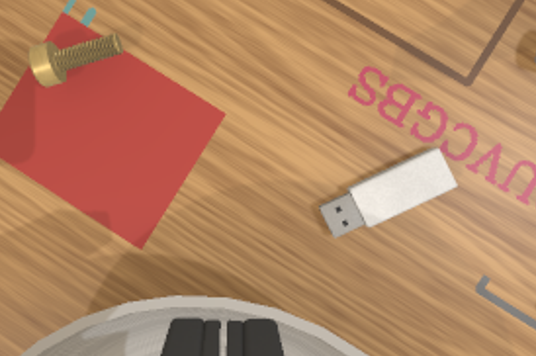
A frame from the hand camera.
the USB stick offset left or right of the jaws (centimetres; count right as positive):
+5
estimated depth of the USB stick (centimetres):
17
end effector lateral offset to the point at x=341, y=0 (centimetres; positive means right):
+4
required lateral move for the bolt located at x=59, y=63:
left
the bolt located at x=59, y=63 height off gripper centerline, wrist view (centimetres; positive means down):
-3
